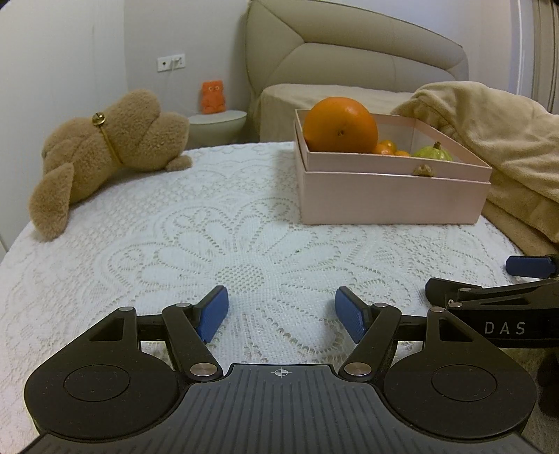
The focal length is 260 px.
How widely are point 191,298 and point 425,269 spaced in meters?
0.182

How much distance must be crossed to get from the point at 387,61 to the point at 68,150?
1.904 metres

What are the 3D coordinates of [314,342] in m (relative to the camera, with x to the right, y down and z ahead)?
(0.020, 0.065, 0.143)

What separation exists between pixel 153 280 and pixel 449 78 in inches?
98.39

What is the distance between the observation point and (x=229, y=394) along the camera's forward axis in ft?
0.168

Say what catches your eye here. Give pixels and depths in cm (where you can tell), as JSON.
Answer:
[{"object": "lace-covered table", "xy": [196, 244]}, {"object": "plush toy", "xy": [105, 147], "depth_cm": 26.8}]

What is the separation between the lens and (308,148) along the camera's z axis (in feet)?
0.728

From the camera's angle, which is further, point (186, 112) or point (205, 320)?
point (186, 112)

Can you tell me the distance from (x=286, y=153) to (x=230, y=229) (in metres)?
0.205

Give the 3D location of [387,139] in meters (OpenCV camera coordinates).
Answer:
(0.176, -0.149, 0.384)

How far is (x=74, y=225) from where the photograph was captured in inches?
9.31

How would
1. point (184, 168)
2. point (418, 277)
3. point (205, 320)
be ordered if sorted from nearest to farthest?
point (205, 320), point (418, 277), point (184, 168)

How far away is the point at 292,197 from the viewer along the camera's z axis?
0.280m

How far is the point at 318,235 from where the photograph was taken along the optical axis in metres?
0.227

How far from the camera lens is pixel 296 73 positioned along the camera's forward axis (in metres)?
1.351

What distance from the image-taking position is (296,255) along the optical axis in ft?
0.678

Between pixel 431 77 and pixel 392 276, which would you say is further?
pixel 431 77

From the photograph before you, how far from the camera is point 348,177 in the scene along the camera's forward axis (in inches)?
8.21
